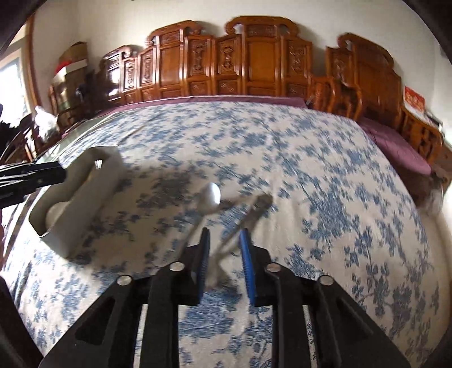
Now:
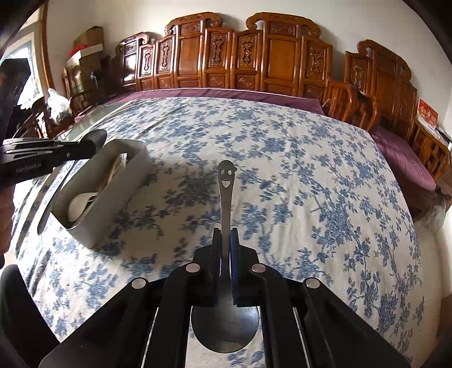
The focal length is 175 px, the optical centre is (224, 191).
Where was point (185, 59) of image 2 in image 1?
[167, 70]
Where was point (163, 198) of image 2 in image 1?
[136, 202]
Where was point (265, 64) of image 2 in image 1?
[246, 68]
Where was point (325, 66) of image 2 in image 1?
[306, 64]
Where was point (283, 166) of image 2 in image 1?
[265, 159]
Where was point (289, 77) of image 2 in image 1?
[270, 78]
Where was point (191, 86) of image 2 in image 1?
[175, 96]
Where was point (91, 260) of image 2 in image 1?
[66, 270]
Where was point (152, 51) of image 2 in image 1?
[135, 64]
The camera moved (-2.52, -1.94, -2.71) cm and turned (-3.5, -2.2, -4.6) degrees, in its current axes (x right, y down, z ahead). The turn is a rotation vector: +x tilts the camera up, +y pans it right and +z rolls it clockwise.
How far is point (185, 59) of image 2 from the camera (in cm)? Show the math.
In image 1: (167, 70)
Lens distortion: too large to triangulate
Depth ≈ 108.1 cm
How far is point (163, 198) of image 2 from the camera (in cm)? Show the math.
In image 1: (136, 202)
Lens distortion: too large to triangulate
Depth ≈ 26.7 cm
